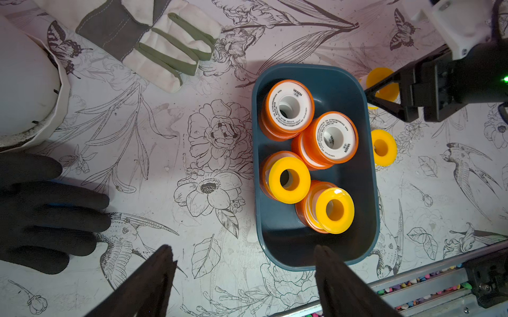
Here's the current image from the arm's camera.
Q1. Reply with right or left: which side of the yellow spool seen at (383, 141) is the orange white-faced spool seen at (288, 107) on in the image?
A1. Left.

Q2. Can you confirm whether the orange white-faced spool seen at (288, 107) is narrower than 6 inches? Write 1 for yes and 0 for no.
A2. 1

